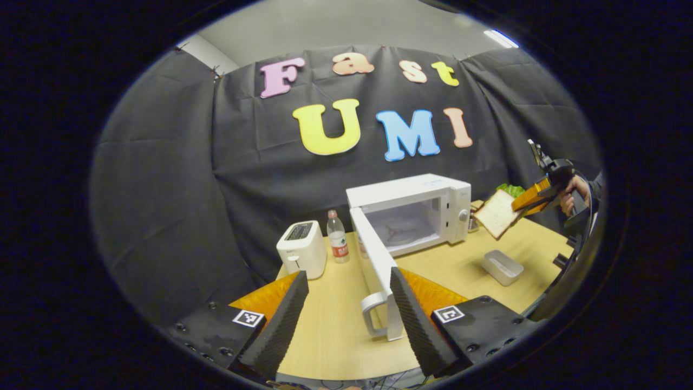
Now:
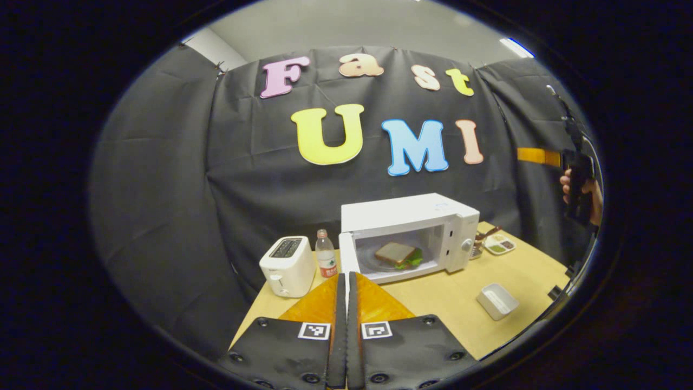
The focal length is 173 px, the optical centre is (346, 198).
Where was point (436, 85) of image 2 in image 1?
[423, 78]
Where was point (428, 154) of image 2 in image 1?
[420, 140]
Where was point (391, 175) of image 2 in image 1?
[388, 160]
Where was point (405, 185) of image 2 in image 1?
[402, 169]
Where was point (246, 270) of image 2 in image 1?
[257, 261]
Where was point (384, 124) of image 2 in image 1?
[378, 116]
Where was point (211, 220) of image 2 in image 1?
[222, 215]
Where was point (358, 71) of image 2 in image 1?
[350, 69]
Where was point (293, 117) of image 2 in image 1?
[295, 113]
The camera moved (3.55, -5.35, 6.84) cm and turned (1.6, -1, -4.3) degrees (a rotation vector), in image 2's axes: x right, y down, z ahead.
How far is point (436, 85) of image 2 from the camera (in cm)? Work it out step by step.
Match in image 1: (423, 78)
Lens distortion: too large to triangulate
Depth ≈ 75.5 cm
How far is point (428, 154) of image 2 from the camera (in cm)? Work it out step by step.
Match in image 1: (420, 140)
Lens distortion: too large to triangulate
Depth ≈ 82.5 cm
